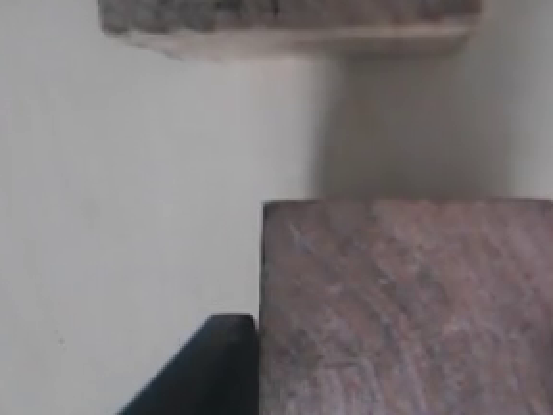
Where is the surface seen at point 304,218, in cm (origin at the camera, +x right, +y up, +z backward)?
(0.3, -0.1, -10.9)

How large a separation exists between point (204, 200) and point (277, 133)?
1.7 centimetres

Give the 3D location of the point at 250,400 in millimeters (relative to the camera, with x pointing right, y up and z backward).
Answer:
(-3, -21, -110)

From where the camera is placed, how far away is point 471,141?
0.161 metres

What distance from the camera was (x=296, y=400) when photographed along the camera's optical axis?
109 mm

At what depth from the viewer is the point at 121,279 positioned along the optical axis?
173mm

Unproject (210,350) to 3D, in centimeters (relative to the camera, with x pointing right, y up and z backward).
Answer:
(-0.7, -1.5, -10.3)

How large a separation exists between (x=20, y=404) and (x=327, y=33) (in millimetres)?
96

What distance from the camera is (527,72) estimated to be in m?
0.159

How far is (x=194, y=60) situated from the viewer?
163 mm

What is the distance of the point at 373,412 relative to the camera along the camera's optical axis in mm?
93

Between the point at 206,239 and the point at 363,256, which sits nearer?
the point at 363,256

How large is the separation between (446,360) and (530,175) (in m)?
0.064

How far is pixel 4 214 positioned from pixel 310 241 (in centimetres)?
8.3

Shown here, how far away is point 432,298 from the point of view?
107 millimetres

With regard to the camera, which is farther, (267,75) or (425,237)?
(267,75)

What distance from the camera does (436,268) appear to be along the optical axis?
0.107m

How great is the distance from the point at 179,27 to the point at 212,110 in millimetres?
51

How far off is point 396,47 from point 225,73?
0.122 feet

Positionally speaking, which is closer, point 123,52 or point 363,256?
point 363,256

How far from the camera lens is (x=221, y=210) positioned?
16.9 cm
